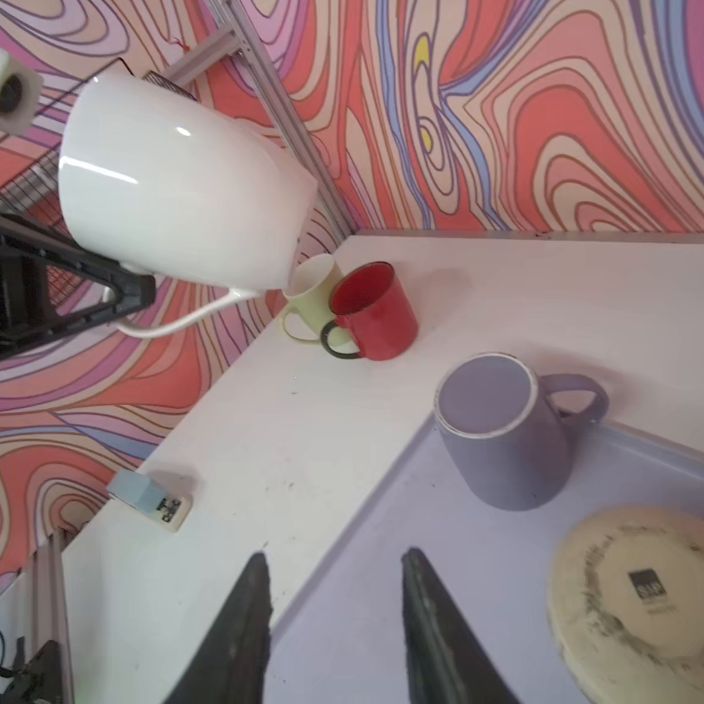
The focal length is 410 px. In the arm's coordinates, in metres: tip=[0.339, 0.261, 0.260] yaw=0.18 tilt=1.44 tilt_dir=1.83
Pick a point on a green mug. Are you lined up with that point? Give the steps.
Green mug: at (308, 297)
Going straight down, the gripper lands: below the picture
Offset right in the picture ≈ -0.100 m
Offset up in the picture ≈ 0.407 m
Picture right, in the arm's axes = (cos(yaw), sin(yaw)) = (cos(0.18), sin(0.18)) = (0.984, 0.179)
Picture up, in the arm's axes = (-sin(yaw), cos(yaw)) = (-0.179, 0.984)
Move = offset right * picture right + offset up * picture up = -0.100 * (0.984, 0.179) + 0.407 * (-0.179, 0.984) = (-0.171, 0.383) m
Target = tip + move = (0.339, 0.261) + (-0.171, 0.383) = (0.168, 0.644) m
Length of the move = sqrt((-0.171)^2 + 0.383^2) = 0.419 m
Lined up (within 0.02 m)? 0.419 >= 0.02, so no
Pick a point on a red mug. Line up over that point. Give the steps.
Red mug: at (374, 312)
Going straight down, the gripper lands: below the picture
Offset right in the picture ≈ -0.022 m
Offset up in the picture ≈ 0.342 m
Picture right, in the arm's axes = (cos(yaw), sin(yaw)) = (cos(0.18), sin(0.18)) = (0.984, 0.179)
Picture up, in the arm's axes = (-sin(yaw), cos(yaw)) = (-0.179, 0.984)
Move = offset right * picture right + offset up * picture up = -0.022 * (0.984, 0.179) + 0.342 * (-0.179, 0.984) = (-0.083, 0.333) m
Target = tip + move = (0.339, 0.261) + (-0.083, 0.333) = (0.256, 0.594) m
Length of the move = sqrt((-0.083)^2 + 0.333^2) = 0.343 m
Lined up before moving (within 0.02 m)? 0.343 >= 0.02, so no
